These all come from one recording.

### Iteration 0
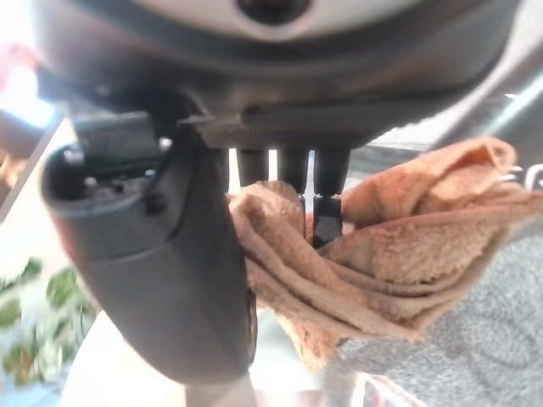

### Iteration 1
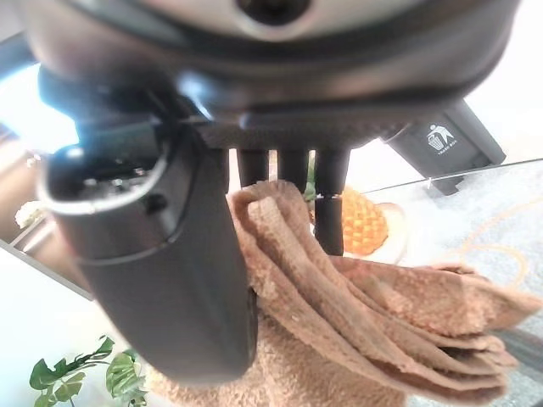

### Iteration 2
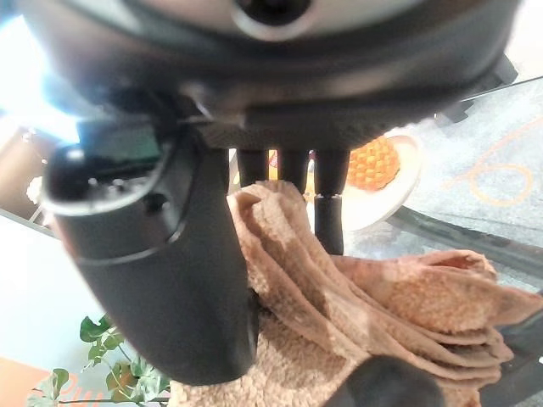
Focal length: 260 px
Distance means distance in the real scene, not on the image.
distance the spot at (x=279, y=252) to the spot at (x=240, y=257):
0.7 inches
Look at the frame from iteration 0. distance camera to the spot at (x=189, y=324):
2.6 inches
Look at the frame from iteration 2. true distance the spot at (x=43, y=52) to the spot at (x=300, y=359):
4.0 inches
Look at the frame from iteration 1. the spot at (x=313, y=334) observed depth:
3.3 inches
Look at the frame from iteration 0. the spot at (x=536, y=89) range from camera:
5.8 inches
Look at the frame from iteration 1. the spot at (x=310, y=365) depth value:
3.6 inches
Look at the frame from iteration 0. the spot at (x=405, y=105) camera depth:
2.2 inches
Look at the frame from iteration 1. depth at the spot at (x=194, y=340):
2.6 inches
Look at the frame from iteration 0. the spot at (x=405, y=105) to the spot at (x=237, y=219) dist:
2.3 inches
